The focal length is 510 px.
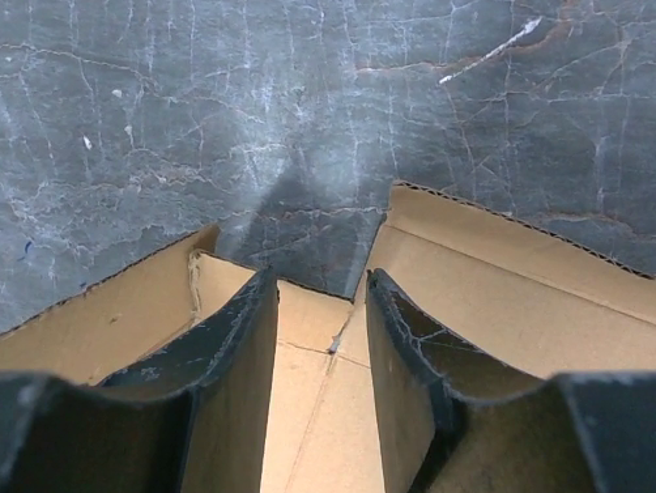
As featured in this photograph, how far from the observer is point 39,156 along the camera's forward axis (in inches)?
8.36

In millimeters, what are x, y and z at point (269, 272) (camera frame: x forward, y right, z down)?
(141, -16, 7)

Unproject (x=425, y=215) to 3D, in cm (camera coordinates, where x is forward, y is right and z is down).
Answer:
(17.4, 3.3, -1.1)

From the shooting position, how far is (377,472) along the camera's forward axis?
0.225 metres

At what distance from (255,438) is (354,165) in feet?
0.346

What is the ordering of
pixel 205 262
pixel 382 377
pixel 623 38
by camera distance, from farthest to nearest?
1. pixel 205 262
2. pixel 623 38
3. pixel 382 377

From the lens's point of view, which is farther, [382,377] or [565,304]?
[565,304]

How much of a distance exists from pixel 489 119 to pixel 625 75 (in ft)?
0.130

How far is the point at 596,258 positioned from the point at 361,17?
108mm

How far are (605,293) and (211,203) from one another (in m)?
0.144

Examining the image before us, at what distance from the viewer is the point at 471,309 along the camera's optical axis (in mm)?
179

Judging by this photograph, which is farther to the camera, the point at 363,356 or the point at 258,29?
the point at 363,356

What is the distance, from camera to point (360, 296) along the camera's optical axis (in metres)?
0.195

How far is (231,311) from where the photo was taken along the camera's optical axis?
0.355 ft

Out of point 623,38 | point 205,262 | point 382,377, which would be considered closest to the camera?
point 382,377

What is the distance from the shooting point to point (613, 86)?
14.8 centimetres

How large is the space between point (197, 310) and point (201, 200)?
4.3cm

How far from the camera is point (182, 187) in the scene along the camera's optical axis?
7.85 inches

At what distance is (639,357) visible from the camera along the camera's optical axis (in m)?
0.171

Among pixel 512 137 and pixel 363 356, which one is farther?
pixel 363 356

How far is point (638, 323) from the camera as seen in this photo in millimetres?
167

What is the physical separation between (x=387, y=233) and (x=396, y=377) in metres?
0.097

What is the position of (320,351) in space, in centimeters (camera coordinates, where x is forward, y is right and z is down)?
(20.8, -0.3, 4.2)
